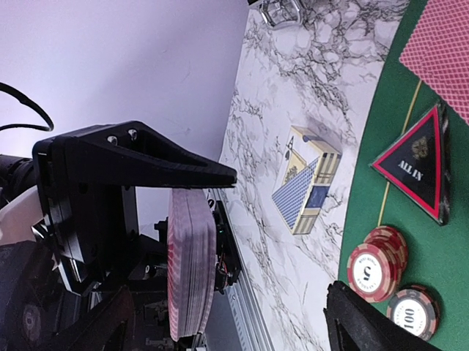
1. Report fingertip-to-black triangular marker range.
124 millimeters
